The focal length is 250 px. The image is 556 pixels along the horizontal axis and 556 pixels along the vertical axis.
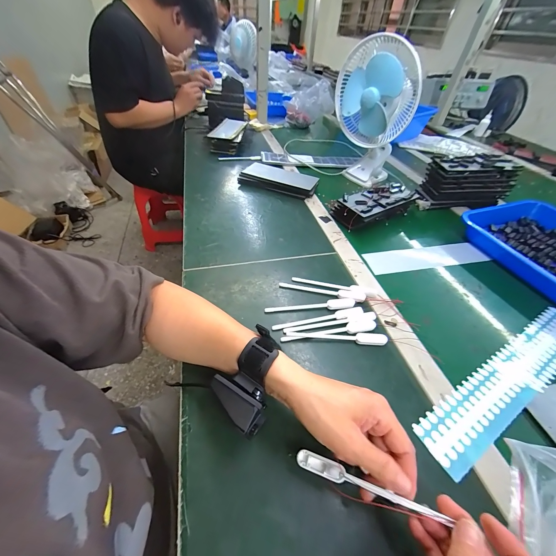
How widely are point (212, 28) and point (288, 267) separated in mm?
1203

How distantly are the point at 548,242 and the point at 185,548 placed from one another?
803mm

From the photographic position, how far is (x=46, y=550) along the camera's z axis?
0.173m

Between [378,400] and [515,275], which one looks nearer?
[378,400]

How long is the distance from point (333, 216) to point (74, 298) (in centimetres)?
51.9

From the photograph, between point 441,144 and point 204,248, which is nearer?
point 204,248

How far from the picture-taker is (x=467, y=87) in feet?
3.922

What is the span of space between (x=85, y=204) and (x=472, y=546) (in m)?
2.185

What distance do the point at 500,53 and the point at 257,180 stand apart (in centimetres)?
227.4

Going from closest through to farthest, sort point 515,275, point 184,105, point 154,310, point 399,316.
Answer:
point 154,310 < point 399,316 < point 515,275 < point 184,105

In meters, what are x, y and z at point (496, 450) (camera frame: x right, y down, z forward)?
(0.244, 0.193, 0.279)

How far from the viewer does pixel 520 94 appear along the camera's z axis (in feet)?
4.368

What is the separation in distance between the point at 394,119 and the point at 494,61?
1.973 metres

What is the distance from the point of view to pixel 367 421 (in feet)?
0.724

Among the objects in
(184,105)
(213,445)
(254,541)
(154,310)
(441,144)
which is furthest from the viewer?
(184,105)

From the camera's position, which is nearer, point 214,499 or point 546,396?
point 214,499

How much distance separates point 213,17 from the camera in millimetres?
991

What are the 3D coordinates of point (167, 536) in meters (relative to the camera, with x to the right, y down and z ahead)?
(-0.144, 0.337, 0.324)

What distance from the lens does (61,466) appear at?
0.627 ft

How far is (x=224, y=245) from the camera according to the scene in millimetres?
499

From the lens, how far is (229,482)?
0.813 feet

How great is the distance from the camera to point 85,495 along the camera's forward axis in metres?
0.204

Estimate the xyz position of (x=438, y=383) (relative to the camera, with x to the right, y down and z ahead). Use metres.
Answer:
(0.211, 0.139, 0.328)
